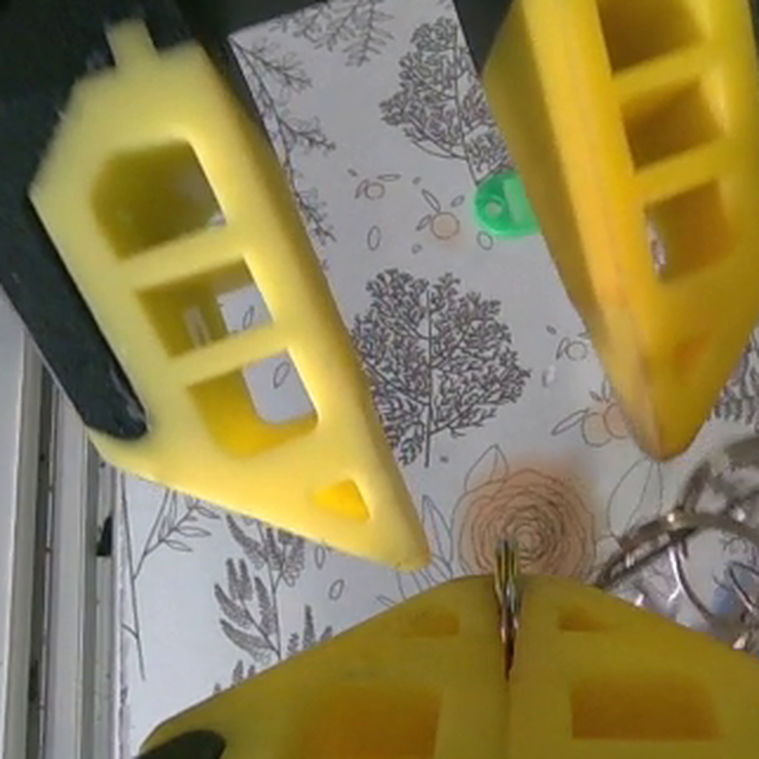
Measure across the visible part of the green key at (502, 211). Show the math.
Physical span ≈ 2.2 cm
Endpoints: (488, 177), (513, 238)
Span in the image = √((513 - 488)² + (238 - 177)²) = 66 px
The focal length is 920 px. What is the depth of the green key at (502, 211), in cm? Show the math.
Depth = focal length × physical span / span in the image = 920 × 2.2 / 66 = 30.7 cm
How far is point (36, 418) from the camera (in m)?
0.27
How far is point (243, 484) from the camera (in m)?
0.10
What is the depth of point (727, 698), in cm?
6.7
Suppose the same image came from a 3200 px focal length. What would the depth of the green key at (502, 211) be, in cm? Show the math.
Depth = focal length × physical span / span in the image = 3200 × 2.2 / 66 = 106.7 cm
